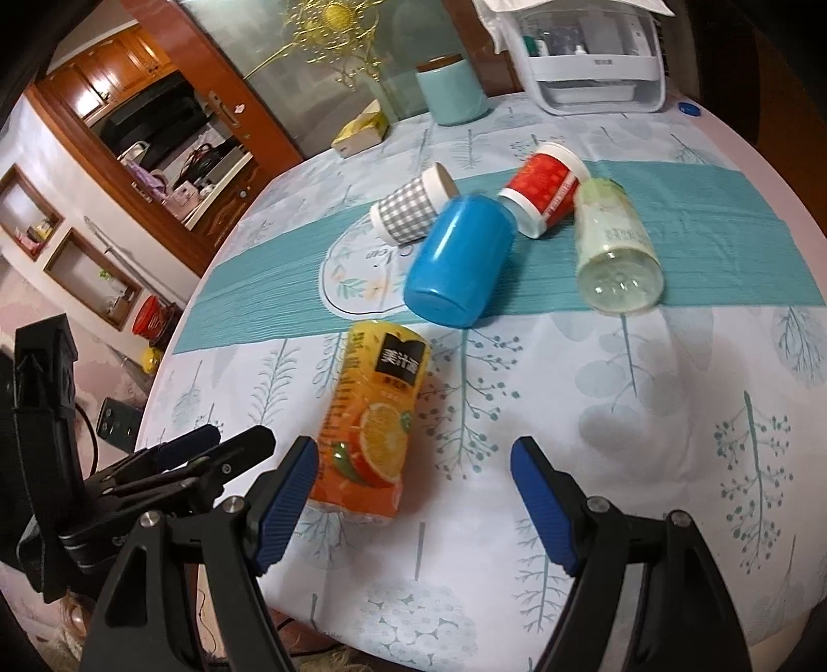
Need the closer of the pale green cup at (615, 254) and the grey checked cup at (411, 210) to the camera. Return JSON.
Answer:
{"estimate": "pale green cup"}
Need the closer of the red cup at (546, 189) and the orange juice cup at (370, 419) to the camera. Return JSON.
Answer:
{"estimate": "orange juice cup"}
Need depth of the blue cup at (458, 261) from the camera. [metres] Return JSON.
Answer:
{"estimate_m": 0.218}
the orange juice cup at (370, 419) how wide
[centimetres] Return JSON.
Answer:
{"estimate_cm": 5.4}
